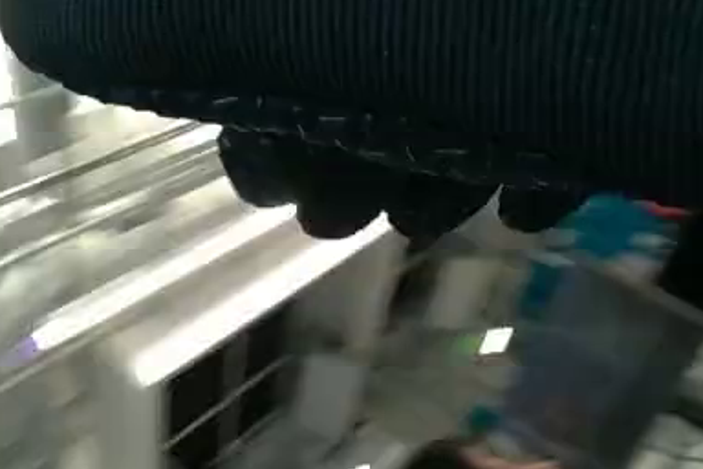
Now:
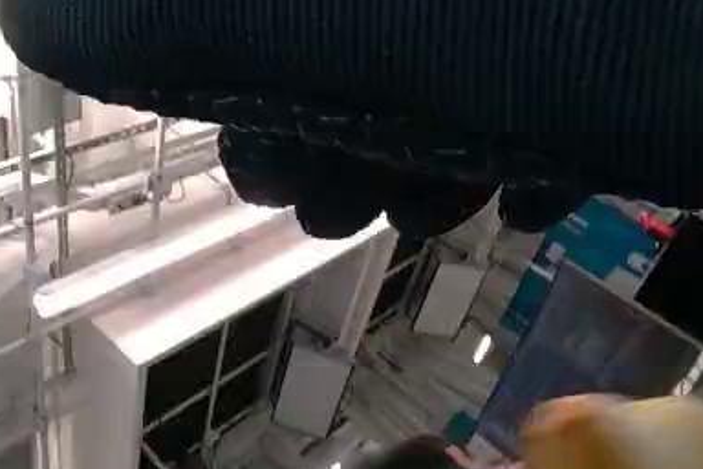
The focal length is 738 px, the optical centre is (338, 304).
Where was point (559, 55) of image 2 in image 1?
on the gripper
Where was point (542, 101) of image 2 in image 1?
on the gripper
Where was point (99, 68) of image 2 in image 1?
on the gripper
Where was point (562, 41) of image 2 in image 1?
on the gripper
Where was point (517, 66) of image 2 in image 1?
on the gripper
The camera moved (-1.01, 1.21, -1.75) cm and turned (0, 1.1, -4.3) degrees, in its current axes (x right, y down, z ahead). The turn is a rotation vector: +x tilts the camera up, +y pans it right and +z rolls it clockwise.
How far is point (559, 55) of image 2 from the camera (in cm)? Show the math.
In image 1: it moves with the camera, so can't triangulate
Estimated depth ≈ 6.4 cm
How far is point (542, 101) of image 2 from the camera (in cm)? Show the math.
In image 1: it moves with the camera, so can't triangulate
Estimated depth ≈ 6.6 cm
